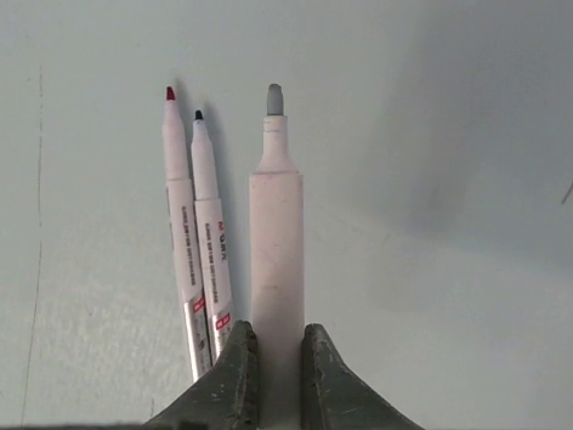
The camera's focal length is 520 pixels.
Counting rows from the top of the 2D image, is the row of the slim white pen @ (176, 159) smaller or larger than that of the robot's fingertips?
Smaller.
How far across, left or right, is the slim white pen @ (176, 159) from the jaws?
Left: 4.0 centimetres.
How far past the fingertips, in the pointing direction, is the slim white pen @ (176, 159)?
7.7 centimetres.
